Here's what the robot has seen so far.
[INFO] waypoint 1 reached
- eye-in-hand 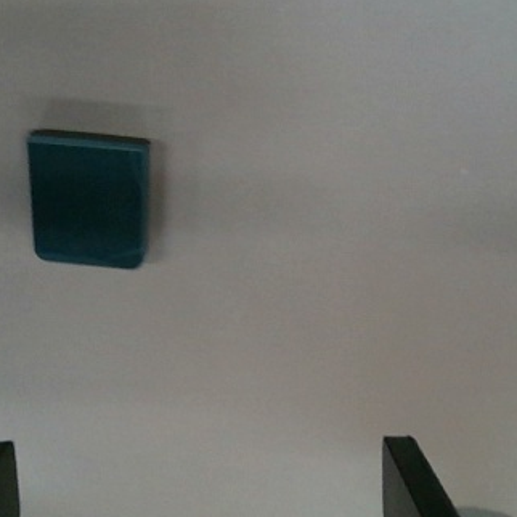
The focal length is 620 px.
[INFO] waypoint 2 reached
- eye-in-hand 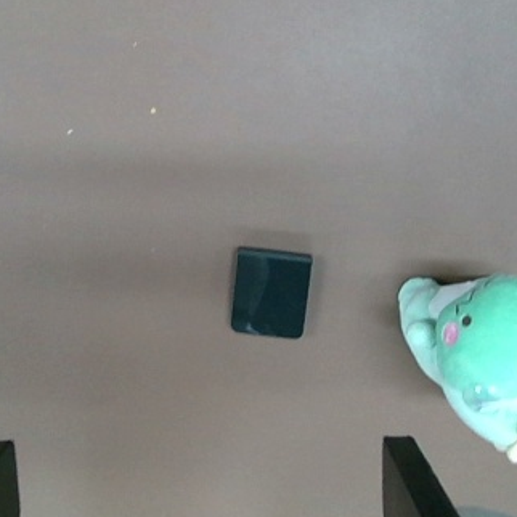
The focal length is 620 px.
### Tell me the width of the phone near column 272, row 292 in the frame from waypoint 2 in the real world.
7.1 cm

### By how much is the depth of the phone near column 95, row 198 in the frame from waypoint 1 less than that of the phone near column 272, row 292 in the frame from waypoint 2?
22.3 cm

